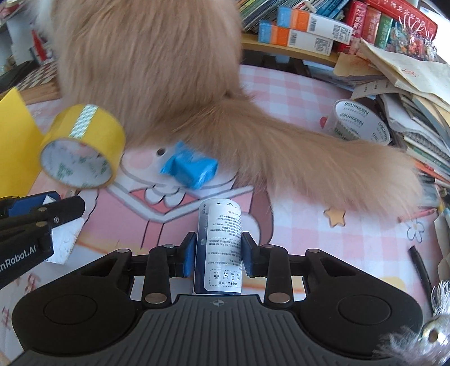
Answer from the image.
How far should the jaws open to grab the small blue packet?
4.2 cm
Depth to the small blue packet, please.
17.7 cm
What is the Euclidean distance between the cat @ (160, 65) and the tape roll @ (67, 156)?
14.3 cm
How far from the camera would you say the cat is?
16.3 cm
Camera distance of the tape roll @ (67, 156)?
19.1 cm
